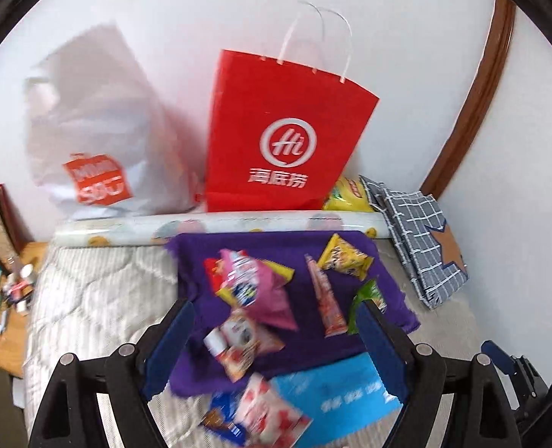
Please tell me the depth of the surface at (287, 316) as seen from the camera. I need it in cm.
26.7 cm.
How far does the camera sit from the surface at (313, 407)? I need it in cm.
16.9 cm.
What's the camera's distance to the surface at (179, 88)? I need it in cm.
33.4 cm.
